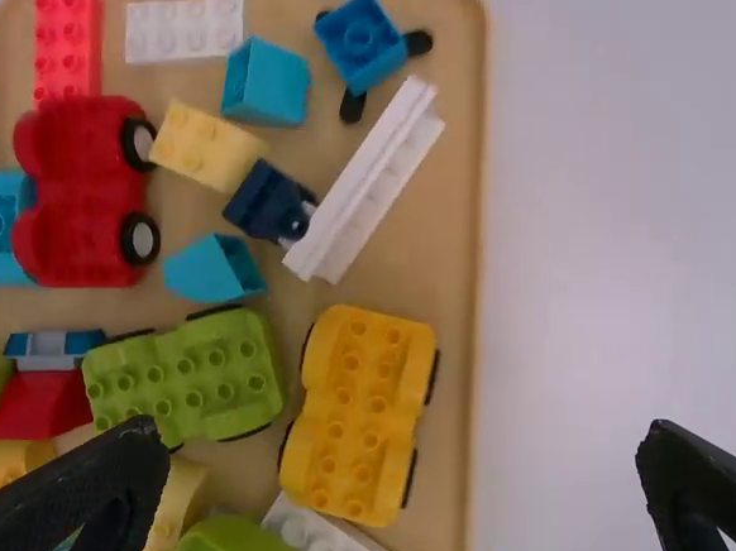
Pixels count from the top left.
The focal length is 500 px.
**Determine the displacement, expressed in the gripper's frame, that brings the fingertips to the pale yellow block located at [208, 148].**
92 millimeters to the left; 20 millimeters up; 167 millimeters forward

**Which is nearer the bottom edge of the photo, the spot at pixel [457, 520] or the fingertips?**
the spot at pixel [457, 520]

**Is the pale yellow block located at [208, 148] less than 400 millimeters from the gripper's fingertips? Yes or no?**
yes

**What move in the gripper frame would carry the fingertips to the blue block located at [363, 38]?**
16 millimeters to the left; 68 millimeters up; 180 millimeters forward

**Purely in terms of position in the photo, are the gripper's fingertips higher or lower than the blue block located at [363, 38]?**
lower

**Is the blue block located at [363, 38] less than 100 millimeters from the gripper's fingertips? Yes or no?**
no

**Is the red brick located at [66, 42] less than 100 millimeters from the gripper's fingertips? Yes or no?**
no

